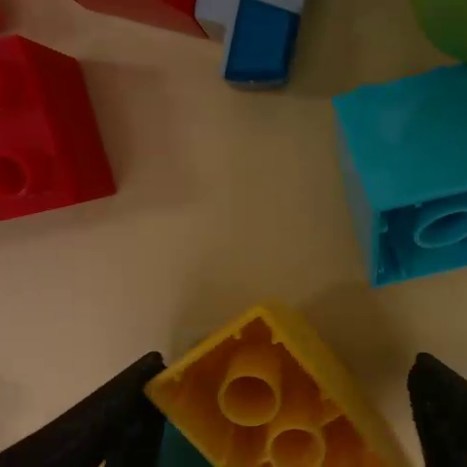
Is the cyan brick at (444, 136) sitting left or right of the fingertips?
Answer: right
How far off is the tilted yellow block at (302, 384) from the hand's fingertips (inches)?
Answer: 0.3 inches
